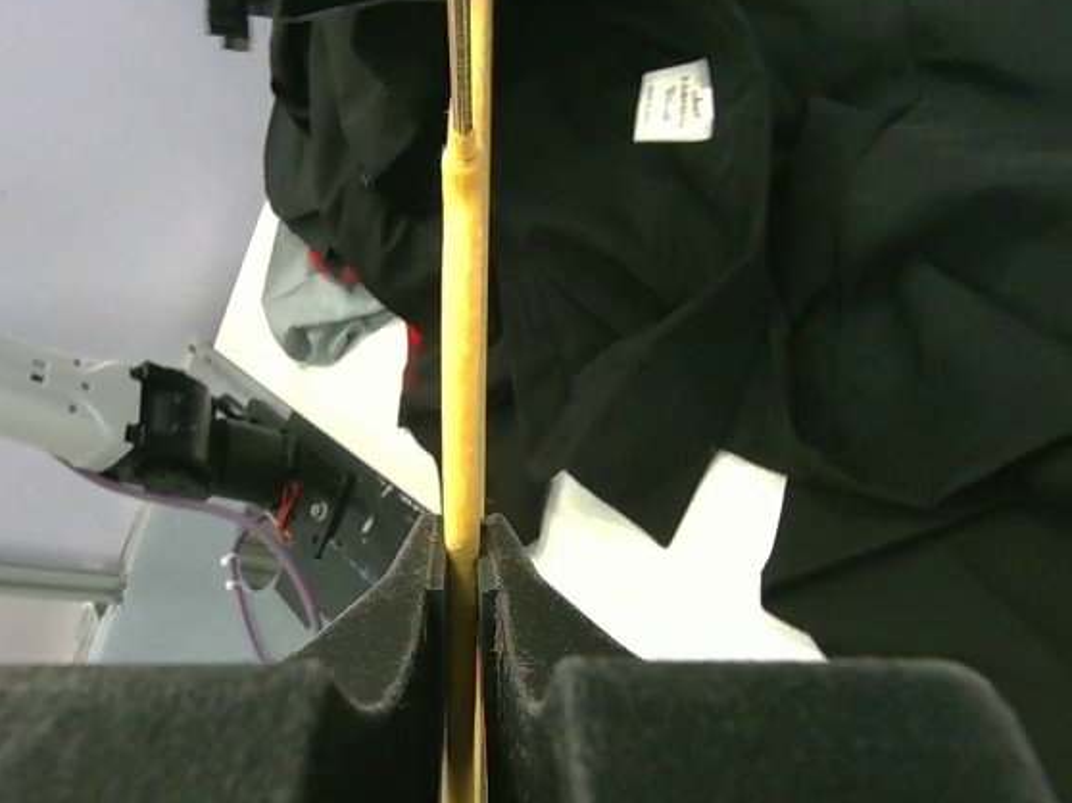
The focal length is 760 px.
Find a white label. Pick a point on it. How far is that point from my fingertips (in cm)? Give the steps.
Where the fingertips would meet: pixel (464, 526), depth ≈ 15.0 cm
White label: pixel (677, 95), depth ≈ 32.1 cm
Forward = object depth − fingertip depth = 32.1 − 15.0 = 17.1 cm
Right of the fingertips ≈ 9.0 cm
Down from the fingertips ≈ -16.6 cm
Distance = √(forward² + right² + down²) = √(17.1² + 9.0² + (-16.6)²) = 25.5 cm
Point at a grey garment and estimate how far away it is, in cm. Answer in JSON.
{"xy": [323, 316], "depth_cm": 58.5}
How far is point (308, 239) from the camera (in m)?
0.560
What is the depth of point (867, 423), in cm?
28.0
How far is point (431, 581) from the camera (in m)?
0.104
